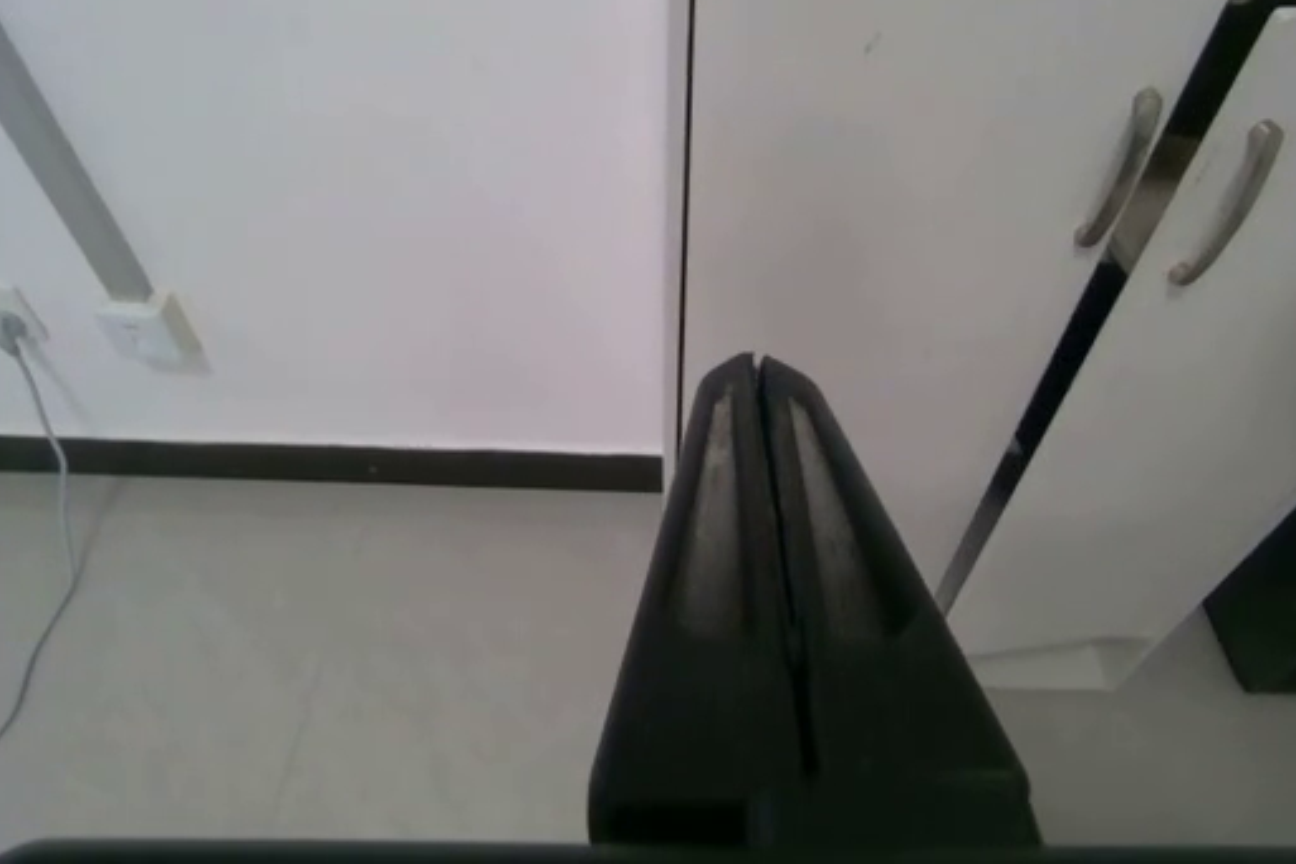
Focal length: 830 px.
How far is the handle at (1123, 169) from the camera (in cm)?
47.7
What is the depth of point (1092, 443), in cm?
67.6
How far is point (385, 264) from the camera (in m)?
0.924
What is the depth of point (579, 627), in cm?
108.6
